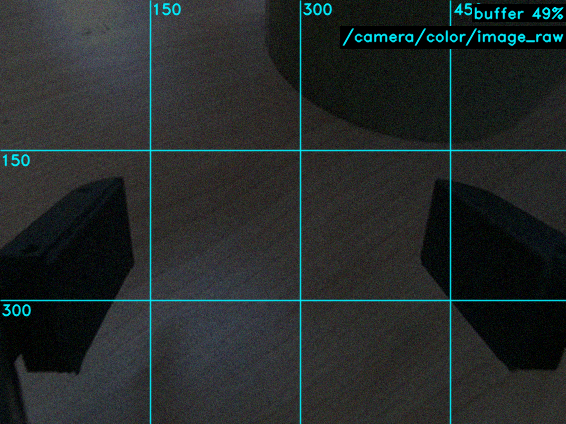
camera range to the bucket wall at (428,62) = 15.9 centimeters
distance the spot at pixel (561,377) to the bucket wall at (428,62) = 12.4 centimeters
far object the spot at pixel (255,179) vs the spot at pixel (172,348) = The spot at pixel (255,179)
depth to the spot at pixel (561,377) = 13.5 centimeters
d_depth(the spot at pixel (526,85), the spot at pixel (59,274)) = 10.5 centimeters
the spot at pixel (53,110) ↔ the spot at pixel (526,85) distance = 21.6 centimeters
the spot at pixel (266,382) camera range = 12.3 centimeters
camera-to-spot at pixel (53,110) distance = 17.8 centimeters
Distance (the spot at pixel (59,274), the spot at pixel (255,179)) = 10.9 centimeters
